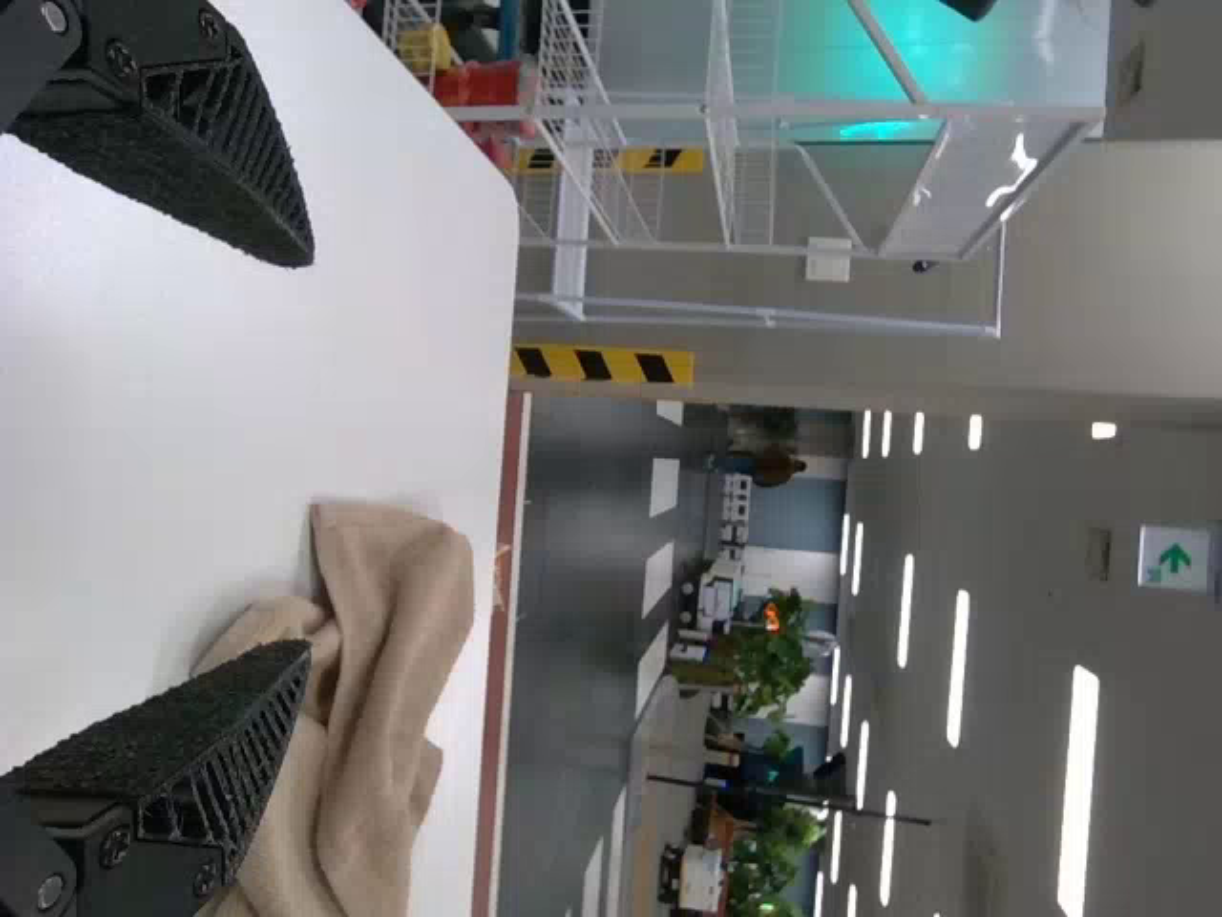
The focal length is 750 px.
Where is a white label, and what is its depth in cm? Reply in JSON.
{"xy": [1173, 558], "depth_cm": 273.9}
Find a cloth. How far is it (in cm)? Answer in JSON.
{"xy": [329, 854], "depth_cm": 36.5}
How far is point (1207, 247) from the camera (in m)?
1.917
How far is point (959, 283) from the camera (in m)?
2.036
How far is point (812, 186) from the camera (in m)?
2.140
